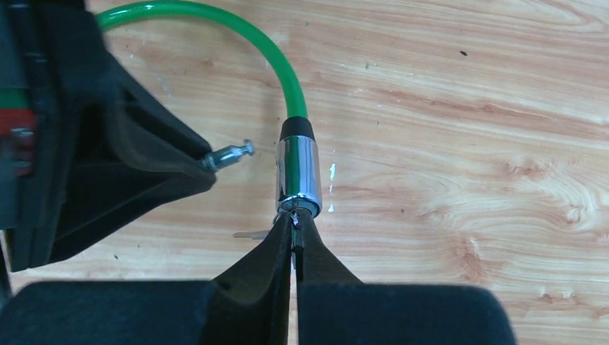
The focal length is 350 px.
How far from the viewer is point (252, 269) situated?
0.284 ft

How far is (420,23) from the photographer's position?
0.329 meters

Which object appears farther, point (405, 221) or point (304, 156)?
point (405, 221)

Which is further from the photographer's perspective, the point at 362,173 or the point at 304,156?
the point at 362,173

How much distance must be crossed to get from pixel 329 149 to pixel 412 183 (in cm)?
8.1

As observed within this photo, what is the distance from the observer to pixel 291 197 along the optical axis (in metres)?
0.153

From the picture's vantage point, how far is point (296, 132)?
0.176m

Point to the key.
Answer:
(260, 235)

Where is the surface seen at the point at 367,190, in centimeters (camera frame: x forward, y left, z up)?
(30.5, -5.6, -1.6)

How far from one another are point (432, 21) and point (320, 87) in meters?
0.130

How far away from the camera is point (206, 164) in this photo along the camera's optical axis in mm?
171

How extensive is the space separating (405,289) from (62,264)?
1.043ft

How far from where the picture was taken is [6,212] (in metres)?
0.079

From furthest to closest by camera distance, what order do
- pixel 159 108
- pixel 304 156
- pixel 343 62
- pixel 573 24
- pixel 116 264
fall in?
pixel 573 24
pixel 343 62
pixel 116 264
pixel 304 156
pixel 159 108

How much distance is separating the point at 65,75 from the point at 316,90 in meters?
0.261

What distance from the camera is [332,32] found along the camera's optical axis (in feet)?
1.046

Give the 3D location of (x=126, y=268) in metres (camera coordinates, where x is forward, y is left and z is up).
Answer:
(0.277, 0.142, -0.077)

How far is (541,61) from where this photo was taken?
0.339 metres
